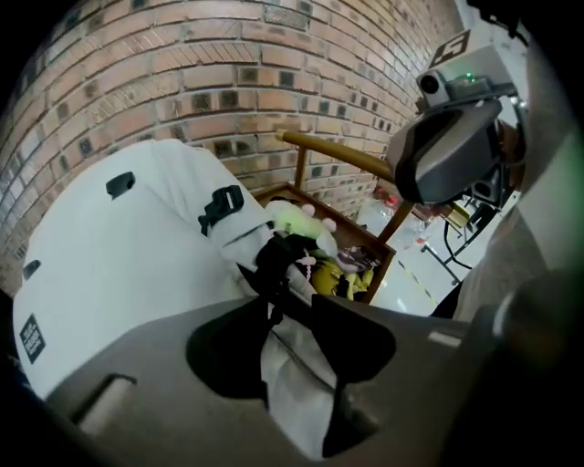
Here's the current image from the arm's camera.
Which one is deeper in the image, the spot at (185, 222) or the spot at (188, 169)? Answer in JSON.
=> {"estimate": "spot at (188, 169)"}
Is the spot at (403, 212) at a shallower depth than the spot at (206, 173)? Answer in JSON.
=> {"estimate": false}
How far does the camera sit from the spot at (215, 236) (centimeters)? Answer in JSON.
=> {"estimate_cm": 13.9}
the depth at the spot at (241, 133) (centimeters)? Answer in JSON.
=> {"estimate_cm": 30.4}
What's the camera's distance to the spot at (238, 234) (centimeters)? Answer in JSON.
=> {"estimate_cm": 14.1}
Any idea how far the spot at (188, 169) is from the spot at (238, 234) (centimeters)? Answer in JSON.
=> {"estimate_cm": 10.2}
